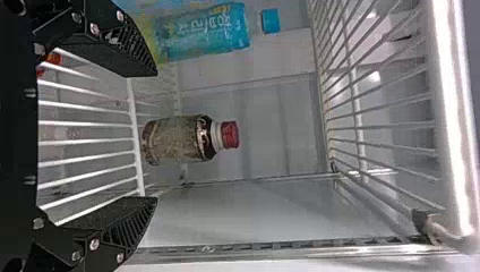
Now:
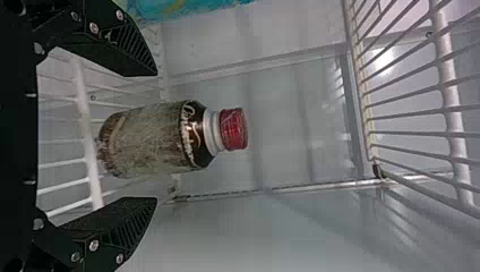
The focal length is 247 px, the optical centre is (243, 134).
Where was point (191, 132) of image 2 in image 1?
[203, 135]
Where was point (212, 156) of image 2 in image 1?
[215, 152]
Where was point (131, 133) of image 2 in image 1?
[164, 135]
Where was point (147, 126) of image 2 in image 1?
[174, 131]
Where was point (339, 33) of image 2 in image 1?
[311, 63]
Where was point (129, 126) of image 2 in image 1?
[161, 130]
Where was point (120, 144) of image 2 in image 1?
[156, 142]
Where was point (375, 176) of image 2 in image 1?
[331, 170]
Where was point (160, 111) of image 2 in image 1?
[182, 121]
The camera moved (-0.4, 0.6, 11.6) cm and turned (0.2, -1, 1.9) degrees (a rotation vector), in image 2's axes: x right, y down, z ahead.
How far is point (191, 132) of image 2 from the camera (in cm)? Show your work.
Match in image 1: (203, 135)
Lens distortion: small
Corrected for the turn = (203, 135) rotated by (-0.2, 1, -1.9) degrees = (207, 137)
Parallax in x = 207 - 191 = 16 px
Pixels from centre = 207 - 243 = -36 px
Depth = (focal length * move right - pixels from centre * move ahead) / parallax = (247 * (-0.4) - (-36) * 11.6) / 16 = (-98.8 - (-417.6)) / 16 = 318.8 / 16 = 19.9 cm
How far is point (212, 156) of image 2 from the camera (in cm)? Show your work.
Match in image 1: (215, 152)
Lens distortion: small
Corrected for the turn = (215, 152) rotated by (-0.2, 1, -1.9) degrees = (220, 154)
Parallax in x = 220 - 212 = 8 px, too small to triangulate
Estimated depth ≈ 22.0 cm
